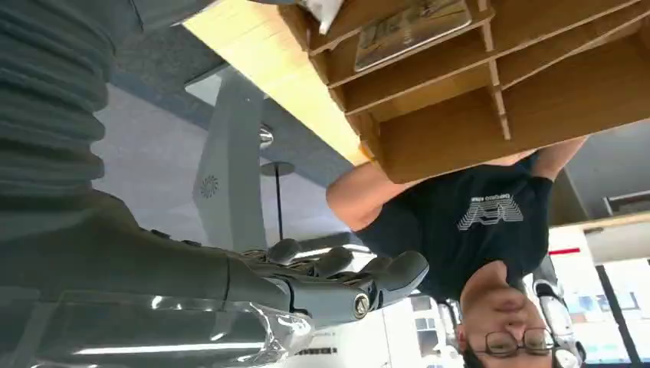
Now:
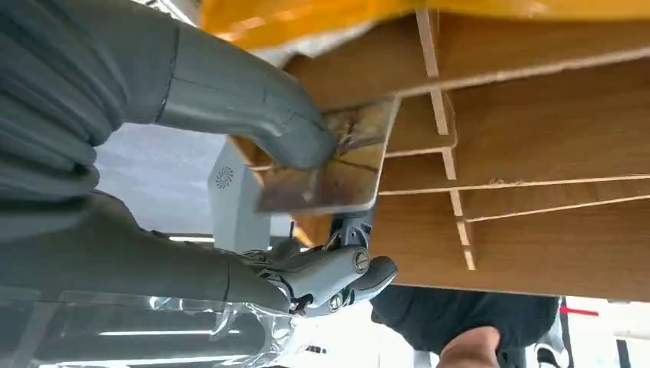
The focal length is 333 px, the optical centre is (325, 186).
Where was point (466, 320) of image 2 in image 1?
[476, 257]
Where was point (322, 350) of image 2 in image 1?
[331, 349]
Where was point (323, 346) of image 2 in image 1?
[332, 344]
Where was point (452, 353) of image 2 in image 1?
[469, 290]
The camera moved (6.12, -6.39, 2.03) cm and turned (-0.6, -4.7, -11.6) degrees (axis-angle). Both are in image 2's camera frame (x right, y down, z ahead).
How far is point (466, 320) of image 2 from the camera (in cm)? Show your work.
Match in image 1: (476, 257)
Lens distortion: small
With the camera's turn undone = (476, 257) rotated by (0.6, 4.7, 11.6) degrees = (492, 289)
Parallax in y = 289 - 320 = -31 px
Pixels from centre = 289 - 186 = 103 px
Depth = (focal length * move down - pixels from centre * move ahead) / parallax = (333 * (-6.39) - 103 * 2.03) / (-31) = (-2127.87 - 209.09) / (-31) = -2336.96 / (-31) = 75.4 cm
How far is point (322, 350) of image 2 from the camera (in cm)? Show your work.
Match in image 1: (331, 349)
Lens distortion: small
With the camera's turn undone = (331, 349) rotated by (0.6, 4.7, 11.6) degrees = (326, 345)
Parallax in y = 345 - 350 = -5 px, too small to triangulate
Depth by eye ~ 523.7 cm
